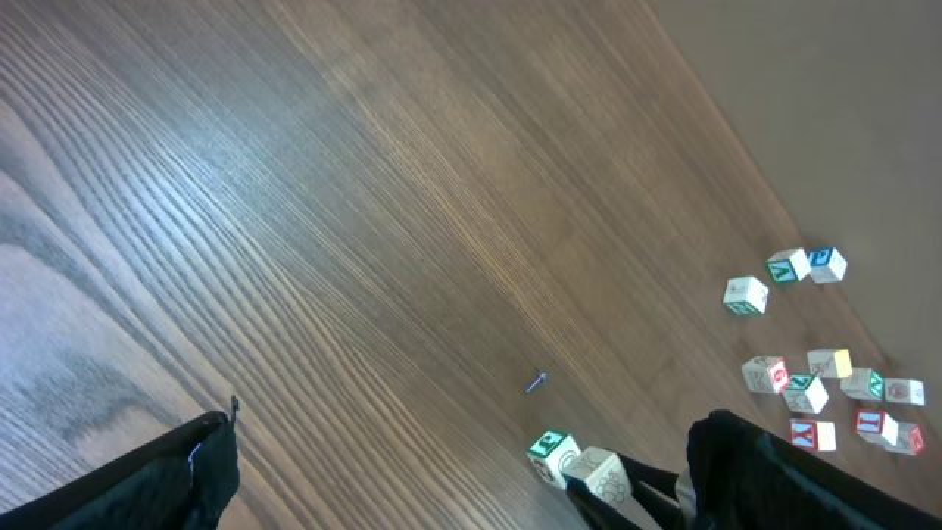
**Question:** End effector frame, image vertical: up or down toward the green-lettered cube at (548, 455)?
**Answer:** down

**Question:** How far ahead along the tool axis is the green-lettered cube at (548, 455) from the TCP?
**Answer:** 7.6 inches

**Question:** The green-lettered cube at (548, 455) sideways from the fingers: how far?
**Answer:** right 2.3 inches

